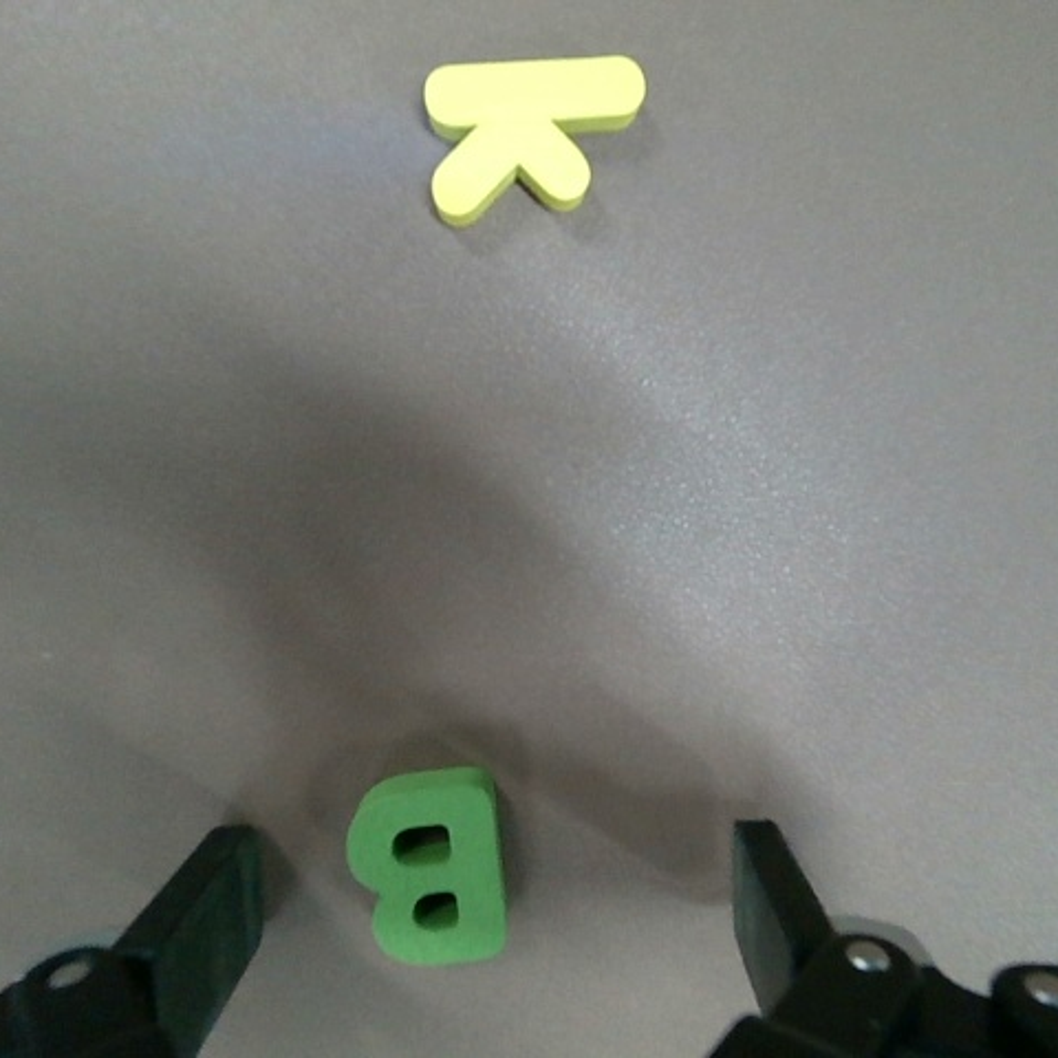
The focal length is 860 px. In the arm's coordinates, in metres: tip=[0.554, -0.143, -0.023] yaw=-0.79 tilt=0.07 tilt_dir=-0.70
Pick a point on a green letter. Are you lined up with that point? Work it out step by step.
Green letter: at (424, 836)
Spot straight below the gripper: (497, 843)
Error right in the image ≈ -0.013 m
Error up in the image ≈ 0.011 m
Image right, in the arm's axes = (cos(yaw), sin(yaw)) = (cos(-0.79), sin(-0.79)) = (0.704, -0.710)
Image up, in the arm's axes = (-sin(yaw), cos(yaw)) = (0.710, 0.704)
Move = error right × image right + error up × image up = -0.013 × (0.704, -0.710) + 0.011 × (0.710, 0.704) = (-0.001, 0.017) m
Goal = tip + move = (0.554, -0.143) + (-0.001, 0.017) = (0.553, -0.126) m
Distance to move = √((-0.001)² + 0.017²) = 0.017 m
Lined up (within 0.02 m)? 0.017 < 0.02, so yes
